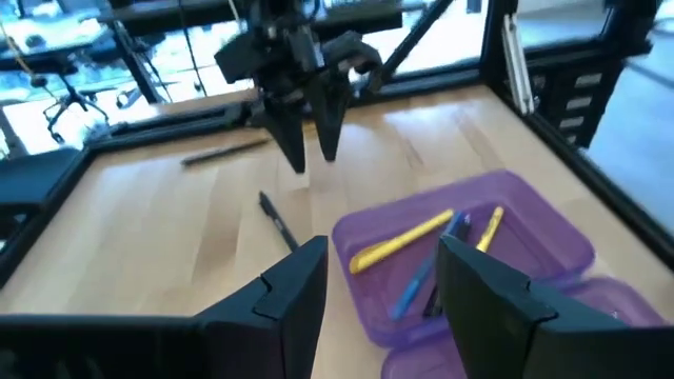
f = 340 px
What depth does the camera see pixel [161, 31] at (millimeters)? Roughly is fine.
846 millimeters from the camera.
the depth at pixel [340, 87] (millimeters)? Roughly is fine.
Close to 333 millimeters.
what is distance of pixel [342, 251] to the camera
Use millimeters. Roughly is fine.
About 371 millimeters.
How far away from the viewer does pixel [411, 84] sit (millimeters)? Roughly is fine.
It's 627 millimeters away.
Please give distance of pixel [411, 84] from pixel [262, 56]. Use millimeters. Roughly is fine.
Close to 385 millimeters.
